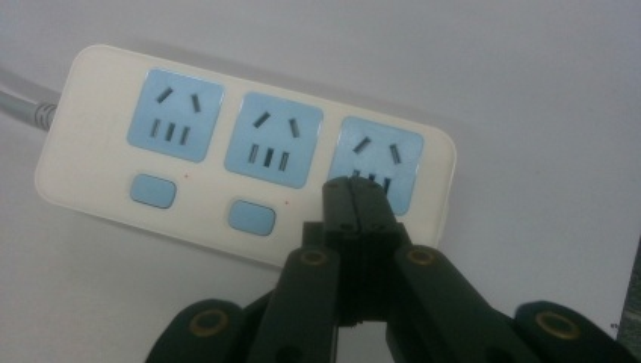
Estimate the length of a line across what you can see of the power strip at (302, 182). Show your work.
Physical size ≈ 16.3 cm
Opposite edges: (54, 119), (443, 218)
Apparent size = √((443 − 54)² + (218 − 119)²) = 401 px
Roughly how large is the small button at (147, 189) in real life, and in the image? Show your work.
Physical size ≈ 1.8 cm
Opposite edges: (131, 184), (173, 197)
Apparent size = √((173 − 131)² + (197 − 184)²) = 44 px
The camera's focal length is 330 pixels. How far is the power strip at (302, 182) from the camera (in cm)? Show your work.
Distance from the camera = focal length × physical size / apparent size = 330 × 16.3 / 401 = 13.4 cm
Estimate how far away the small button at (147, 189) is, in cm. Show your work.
Distance from the camera = focal length × physical size / apparent size = 330 × 1.8 / 44 = 13.5 cm
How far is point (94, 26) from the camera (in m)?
0.17
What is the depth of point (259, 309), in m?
0.07
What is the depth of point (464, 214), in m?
0.16
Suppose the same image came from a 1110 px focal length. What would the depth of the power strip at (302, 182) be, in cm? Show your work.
Distance from the camera = focal length × physical size / apparent size = 1110 × 16.3 / 401 = 45.1 cm
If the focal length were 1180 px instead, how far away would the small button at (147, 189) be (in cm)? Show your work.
Distance from the camera = focal length × physical size / apparent size = 1180 × 1.8 / 44 = 48.3 cm
